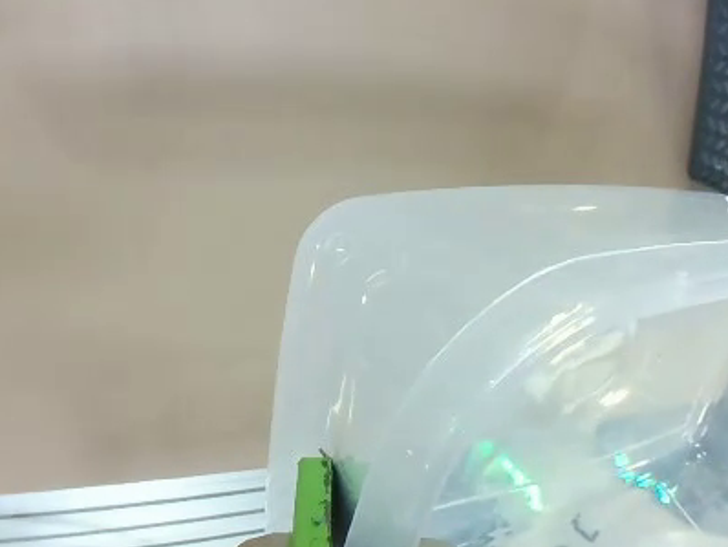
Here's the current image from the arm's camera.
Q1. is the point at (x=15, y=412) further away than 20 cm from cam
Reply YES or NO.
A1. YES

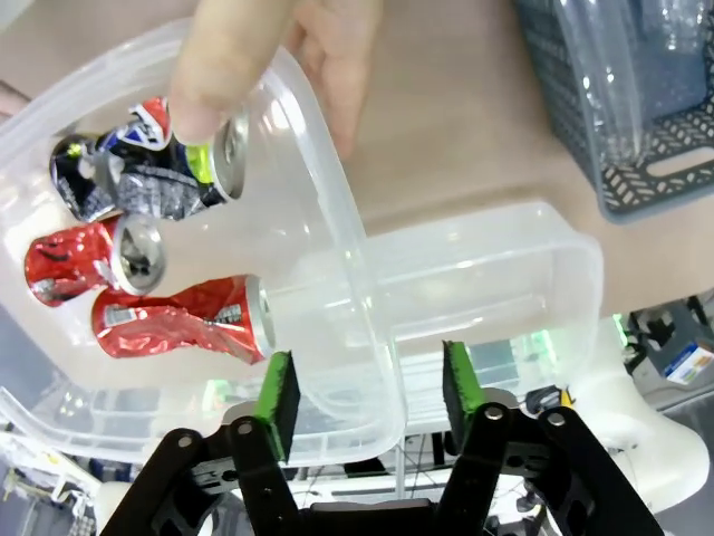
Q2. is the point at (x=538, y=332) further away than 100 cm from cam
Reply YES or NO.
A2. NO

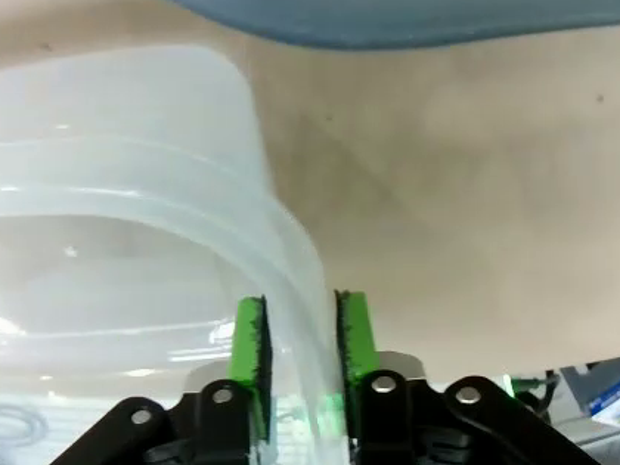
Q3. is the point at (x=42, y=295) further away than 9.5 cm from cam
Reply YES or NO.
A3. YES

